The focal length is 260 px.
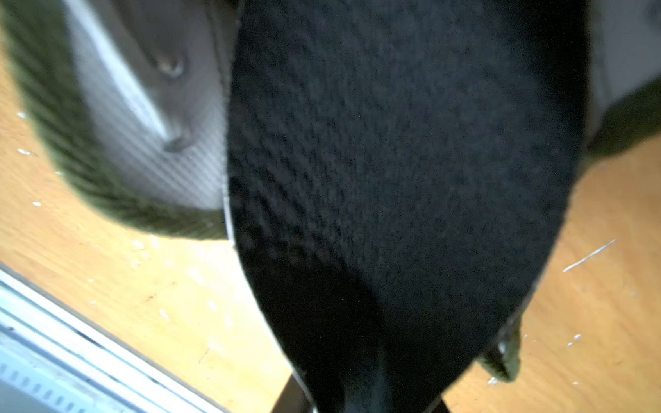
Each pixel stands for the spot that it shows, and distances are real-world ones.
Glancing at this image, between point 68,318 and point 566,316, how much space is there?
38.6 centimetres

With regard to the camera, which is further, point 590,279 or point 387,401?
point 590,279

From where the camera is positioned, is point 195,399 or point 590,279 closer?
point 590,279

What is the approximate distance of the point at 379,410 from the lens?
0.06 metres

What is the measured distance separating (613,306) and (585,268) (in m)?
0.04

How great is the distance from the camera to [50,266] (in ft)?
0.74

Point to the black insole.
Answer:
(398, 155)

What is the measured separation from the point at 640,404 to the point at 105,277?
0.42 meters

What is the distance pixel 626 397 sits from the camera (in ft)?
0.58

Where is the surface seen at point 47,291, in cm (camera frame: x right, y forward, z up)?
(-23.2, 23.5, -6.5)

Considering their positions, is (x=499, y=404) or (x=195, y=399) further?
(x=195, y=399)

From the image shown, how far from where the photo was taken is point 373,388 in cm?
6.5

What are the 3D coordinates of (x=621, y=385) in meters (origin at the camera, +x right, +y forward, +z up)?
(0.212, 0.175, -0.122)

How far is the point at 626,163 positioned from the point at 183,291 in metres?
0.29

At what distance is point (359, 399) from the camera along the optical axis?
0.07 m

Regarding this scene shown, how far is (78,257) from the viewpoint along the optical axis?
0.22 meters

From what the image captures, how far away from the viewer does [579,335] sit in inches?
6.52

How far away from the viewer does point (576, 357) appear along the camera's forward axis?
0.565 ft
